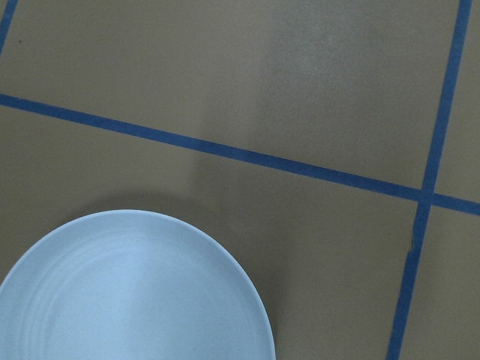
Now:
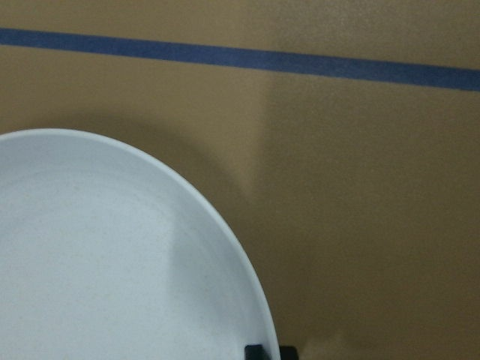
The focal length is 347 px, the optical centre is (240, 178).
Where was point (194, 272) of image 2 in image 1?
[211, 284]
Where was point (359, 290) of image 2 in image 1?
[306, 300]
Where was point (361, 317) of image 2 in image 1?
[306, 316]
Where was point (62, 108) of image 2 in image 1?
[130, 173]
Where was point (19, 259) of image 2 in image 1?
[96, 269]
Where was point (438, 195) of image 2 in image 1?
[353, 248]
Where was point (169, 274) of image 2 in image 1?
[194, 285]
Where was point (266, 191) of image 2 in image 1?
[257, 238]
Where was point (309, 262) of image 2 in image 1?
[279, 282]
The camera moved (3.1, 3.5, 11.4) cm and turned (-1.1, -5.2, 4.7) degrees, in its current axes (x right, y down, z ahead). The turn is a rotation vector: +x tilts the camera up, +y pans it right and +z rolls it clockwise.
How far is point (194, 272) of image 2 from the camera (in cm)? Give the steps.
In image 1: (211, 284)
Lens distortion: small
With the camera's turn undone = (211, 284) rotated by (1.1, 5.2, -4.7) degrees = (251, 277)
Parallax in x = 251 - 194 = 57 px
Pixels from centre = 251 - 240 = 11 px
Depth = (focal length · move right - pixels from centre · move ahead) / parallax = (347 · 3.1 - 11 · 11.4) / 57 = (1075.7 - 125.4) / 57 = 950.3 / 57 = 16.7 cm
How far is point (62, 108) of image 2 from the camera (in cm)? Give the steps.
In image 1: (130, 173)
Lens distortion: small
With the camera's turn undone = (130, 173) rotated by (1.1, 5.2, -4.7) degrees = (163, 174)
Parallax in x = 163 - 62 = 101 px
Pixels from centre = 163 - 240 = -77 px
Depth = (focal length · move right - pixels from centre · move ahead) / parallax = (347 · 3.1 - (-77) · 11.4) / 101 = (1075.7 - (-877.8)) / 101 = 1953.5 / 101 = 19.3 cm
